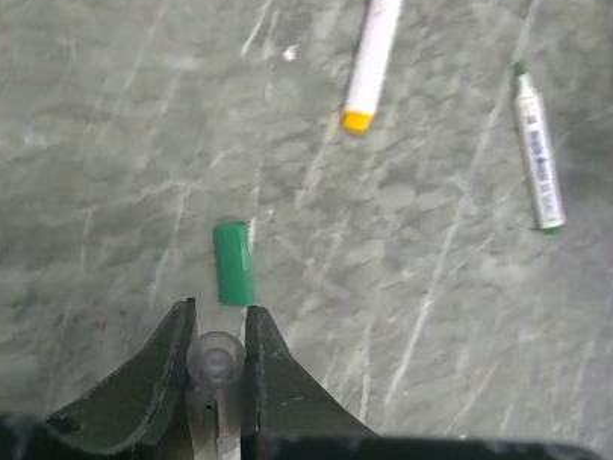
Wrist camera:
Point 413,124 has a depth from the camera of 29.0 cm.
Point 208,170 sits 21.1 cm from the camera.
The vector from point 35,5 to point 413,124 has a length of 18.0 cm.
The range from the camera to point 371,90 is 25.0 cm.
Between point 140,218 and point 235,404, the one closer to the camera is point 235,404.
